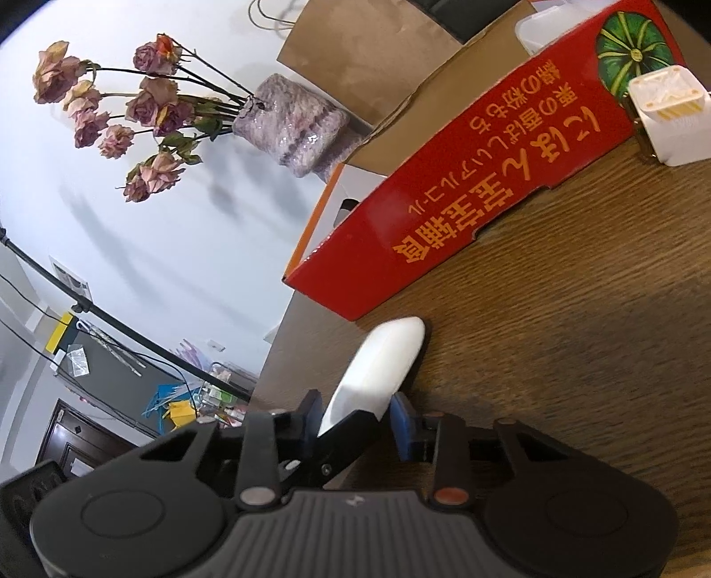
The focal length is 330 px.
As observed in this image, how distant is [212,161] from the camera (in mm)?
640

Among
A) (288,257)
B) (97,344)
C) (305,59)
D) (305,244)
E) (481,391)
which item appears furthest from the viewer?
(97,344)

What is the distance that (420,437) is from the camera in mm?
98

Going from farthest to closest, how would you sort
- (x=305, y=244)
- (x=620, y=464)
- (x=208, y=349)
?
(x=208, y=349)
(x=305, y=244)
(x=620, y=464)

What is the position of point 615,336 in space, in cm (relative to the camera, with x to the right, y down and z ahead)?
(9.6, 0.5, 9.5)

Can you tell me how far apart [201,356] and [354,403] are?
184.9 cm

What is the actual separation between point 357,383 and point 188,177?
0.77m

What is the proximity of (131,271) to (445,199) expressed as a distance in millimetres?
1435

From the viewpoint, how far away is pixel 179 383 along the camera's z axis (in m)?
2.50

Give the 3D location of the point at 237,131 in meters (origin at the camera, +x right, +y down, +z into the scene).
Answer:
(-0.186, -0.298, 0.434)

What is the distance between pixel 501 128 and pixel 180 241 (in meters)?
1.02

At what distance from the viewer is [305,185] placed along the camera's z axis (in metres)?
0.66

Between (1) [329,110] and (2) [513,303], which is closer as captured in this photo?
(2) [513,303]

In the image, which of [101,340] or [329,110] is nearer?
[329,110]

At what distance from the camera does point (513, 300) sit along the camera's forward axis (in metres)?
0.15

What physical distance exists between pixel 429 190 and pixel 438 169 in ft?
0.05

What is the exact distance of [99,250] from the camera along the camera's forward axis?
1.09 metres

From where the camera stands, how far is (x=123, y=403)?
212.7 centimetres

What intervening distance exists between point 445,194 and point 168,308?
1.51 metres

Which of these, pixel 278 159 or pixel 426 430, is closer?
pixel 426 430

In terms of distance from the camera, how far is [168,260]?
103.4cm

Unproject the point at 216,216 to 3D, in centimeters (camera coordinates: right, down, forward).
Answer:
(-37.4, -28.0, 79.6)

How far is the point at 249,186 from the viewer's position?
68.6cm
